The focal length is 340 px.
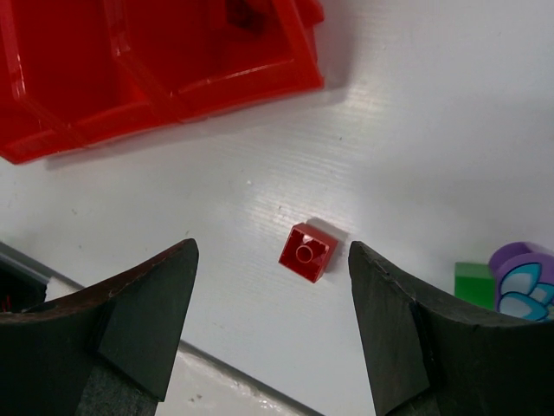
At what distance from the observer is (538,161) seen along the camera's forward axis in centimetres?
19.8

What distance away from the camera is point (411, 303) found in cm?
8.0

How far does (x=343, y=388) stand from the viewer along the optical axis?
0.873 feet

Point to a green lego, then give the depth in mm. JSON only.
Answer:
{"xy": [473, 281], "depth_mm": 208}

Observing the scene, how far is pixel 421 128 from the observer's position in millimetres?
223

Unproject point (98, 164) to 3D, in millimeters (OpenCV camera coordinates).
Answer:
(-197, -45, 359)

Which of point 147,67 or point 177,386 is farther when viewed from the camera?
point 177,386

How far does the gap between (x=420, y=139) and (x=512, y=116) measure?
0.173 feet

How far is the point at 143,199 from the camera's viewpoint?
0.335m

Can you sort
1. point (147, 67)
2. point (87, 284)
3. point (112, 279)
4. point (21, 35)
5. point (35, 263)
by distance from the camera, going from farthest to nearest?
point (35, 263)
point (87, 284)
point (21, 35)
point (147, 67)
point (112, 279)

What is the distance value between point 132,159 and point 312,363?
0.828 ft

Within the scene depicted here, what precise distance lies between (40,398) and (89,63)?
1.113 feet

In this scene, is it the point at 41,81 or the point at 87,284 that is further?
the point at 87,284

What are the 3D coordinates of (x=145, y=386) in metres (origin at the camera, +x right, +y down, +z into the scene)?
(-0.040, 0.052, 0.097)

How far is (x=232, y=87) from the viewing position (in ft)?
0.760

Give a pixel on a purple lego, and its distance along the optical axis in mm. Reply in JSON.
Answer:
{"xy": [521, 277], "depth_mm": 185}

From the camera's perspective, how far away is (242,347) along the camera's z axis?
303mm

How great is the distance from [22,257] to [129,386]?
18.24 inches

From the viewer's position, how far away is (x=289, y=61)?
0.206m
